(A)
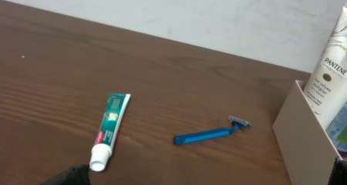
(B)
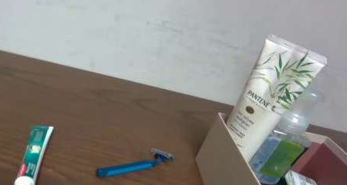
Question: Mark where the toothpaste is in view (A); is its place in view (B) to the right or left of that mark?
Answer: Left

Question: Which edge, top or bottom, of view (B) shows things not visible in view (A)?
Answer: Top

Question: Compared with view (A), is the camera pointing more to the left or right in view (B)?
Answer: Right

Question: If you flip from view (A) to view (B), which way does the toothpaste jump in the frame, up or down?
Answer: Down

